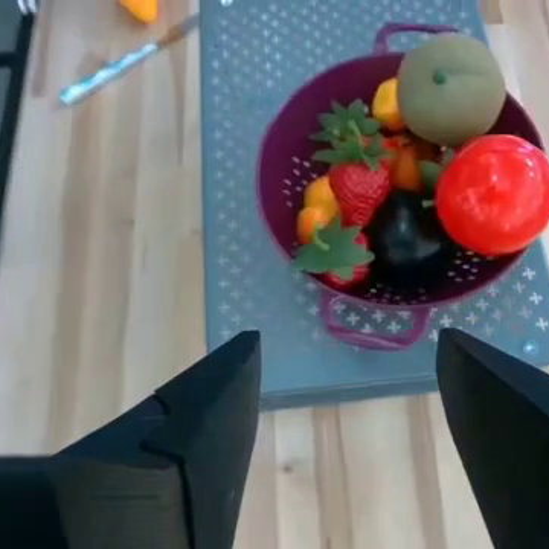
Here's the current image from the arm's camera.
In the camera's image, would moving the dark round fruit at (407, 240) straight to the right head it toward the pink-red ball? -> yes
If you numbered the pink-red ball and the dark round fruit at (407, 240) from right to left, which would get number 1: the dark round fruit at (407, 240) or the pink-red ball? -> the pink-red ball
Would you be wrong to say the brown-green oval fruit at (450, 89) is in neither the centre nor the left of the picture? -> no
